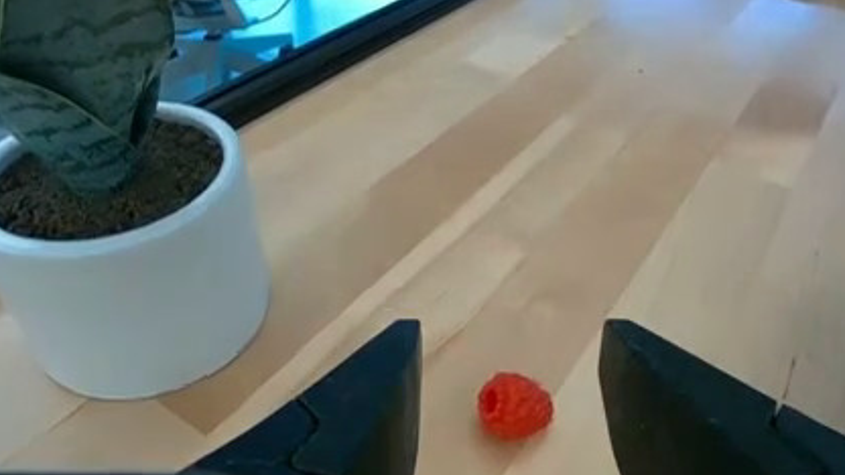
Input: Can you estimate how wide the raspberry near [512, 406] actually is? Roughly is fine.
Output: 26 mm
